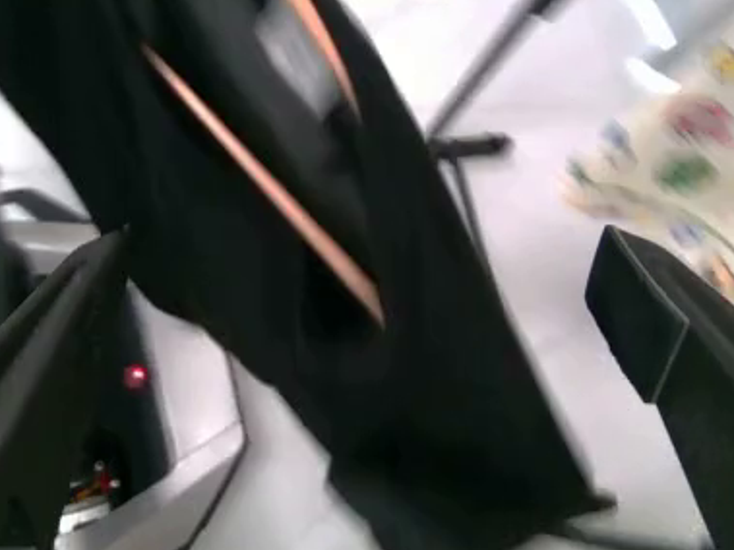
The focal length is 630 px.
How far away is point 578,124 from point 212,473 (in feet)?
3.56

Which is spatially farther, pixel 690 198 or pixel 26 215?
pixel 26 215

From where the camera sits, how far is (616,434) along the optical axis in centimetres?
125.1

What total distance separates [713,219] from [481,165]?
0.75 m

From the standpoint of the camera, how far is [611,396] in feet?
4.16

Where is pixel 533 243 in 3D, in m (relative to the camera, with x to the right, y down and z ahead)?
(0.336, -0.067, 1.318)

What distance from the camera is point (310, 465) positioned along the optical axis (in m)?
1.08

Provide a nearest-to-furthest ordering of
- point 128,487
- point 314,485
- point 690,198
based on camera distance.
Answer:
point 690,198 → point 128,487 → point 314,485

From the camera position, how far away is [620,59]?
1.50 metres

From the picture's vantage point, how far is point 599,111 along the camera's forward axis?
4.749 ft

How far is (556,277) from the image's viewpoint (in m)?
1.31

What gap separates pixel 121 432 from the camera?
2.595ft

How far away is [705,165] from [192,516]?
2.263 feet

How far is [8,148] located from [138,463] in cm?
66.3

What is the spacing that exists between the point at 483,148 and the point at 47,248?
2.861 feet

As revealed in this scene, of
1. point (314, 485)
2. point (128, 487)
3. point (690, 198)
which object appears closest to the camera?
point (690, 198)

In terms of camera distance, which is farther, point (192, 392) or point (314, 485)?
point (314, 485)

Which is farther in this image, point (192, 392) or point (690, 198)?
point (192, 392)

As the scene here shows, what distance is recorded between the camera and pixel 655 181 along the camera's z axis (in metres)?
0.59

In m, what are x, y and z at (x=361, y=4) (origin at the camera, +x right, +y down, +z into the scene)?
(-0.016, -0.592, 1.361)

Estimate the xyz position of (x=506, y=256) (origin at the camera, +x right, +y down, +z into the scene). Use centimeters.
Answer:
(27.6, -3.9, 129.6)

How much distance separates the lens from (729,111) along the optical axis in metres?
0.50

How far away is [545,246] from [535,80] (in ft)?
1.29
